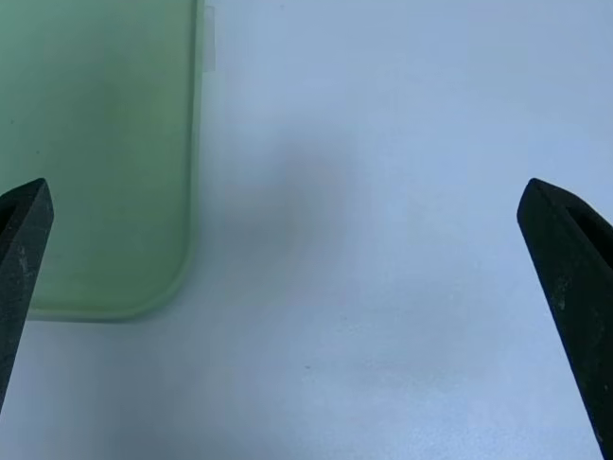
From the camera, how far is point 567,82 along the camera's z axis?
10.90 inches

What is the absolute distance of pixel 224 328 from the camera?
0.854 feet

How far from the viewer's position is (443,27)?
0.28m

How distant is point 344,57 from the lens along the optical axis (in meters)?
0.28

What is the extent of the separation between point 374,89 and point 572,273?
0.599 feet

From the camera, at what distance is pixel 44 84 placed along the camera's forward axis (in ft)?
0.87

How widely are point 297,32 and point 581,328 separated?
0.21 m

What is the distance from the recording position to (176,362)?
0.26 meters

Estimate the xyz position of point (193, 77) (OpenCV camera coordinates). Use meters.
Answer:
(-0.051, -0.068, 0.269)

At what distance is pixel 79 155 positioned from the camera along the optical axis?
263 millimetres

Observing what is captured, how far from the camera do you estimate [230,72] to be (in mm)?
272

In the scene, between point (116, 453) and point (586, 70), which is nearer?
point (116, 453)

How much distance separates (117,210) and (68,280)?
0.04 metres

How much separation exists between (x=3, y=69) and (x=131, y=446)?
0.18 m

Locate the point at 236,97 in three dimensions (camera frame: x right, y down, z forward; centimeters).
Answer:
(-3.2, -5.9, 27.1)

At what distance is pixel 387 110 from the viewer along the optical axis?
273 millimetres

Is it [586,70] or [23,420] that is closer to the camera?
[23,420]

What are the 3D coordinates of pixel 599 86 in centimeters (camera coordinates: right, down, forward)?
(12.3, -6.1, 27.7)

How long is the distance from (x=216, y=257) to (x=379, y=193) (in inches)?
2.97

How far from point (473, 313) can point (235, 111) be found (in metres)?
0.13
